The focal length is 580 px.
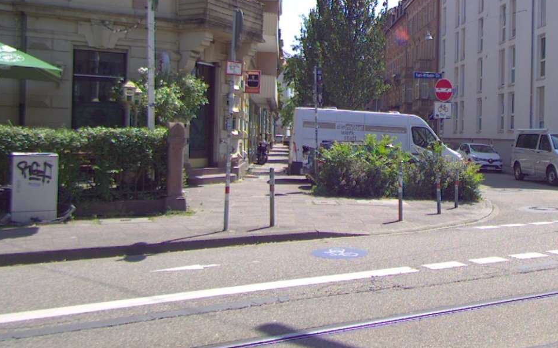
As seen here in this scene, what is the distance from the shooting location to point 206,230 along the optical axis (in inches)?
326

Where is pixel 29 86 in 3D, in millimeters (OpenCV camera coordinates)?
(-5976, -2085, 15141)

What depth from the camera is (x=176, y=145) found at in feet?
35.1

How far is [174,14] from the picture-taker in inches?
630

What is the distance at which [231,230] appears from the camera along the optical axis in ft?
27.7

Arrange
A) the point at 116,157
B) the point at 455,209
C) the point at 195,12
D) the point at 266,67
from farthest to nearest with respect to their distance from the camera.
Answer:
the point at 266,67, the point at 195,12, the point at 455,209, the point at 116,157

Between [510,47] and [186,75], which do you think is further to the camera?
[510,47]

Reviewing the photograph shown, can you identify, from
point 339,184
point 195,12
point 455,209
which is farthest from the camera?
point 195,12

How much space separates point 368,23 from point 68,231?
2000 centimetres

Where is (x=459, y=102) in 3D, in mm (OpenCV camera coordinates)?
(13941, -5278, 42971)

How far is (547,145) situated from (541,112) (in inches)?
378

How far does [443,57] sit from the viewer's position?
1836 inches

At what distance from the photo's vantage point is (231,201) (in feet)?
36.6

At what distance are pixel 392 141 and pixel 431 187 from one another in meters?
1.75

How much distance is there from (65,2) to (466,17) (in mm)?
32562

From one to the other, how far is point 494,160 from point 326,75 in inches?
387

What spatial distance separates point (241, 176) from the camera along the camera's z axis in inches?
701

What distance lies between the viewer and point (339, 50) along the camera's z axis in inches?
996

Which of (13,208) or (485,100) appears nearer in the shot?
(13,208)

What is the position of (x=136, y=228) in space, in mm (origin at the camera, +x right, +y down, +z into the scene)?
(-1870, 683, 8224)

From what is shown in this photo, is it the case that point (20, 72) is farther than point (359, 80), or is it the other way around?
point (359, 80)

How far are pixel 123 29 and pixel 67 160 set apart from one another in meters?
6.51

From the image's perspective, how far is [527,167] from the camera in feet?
69.6
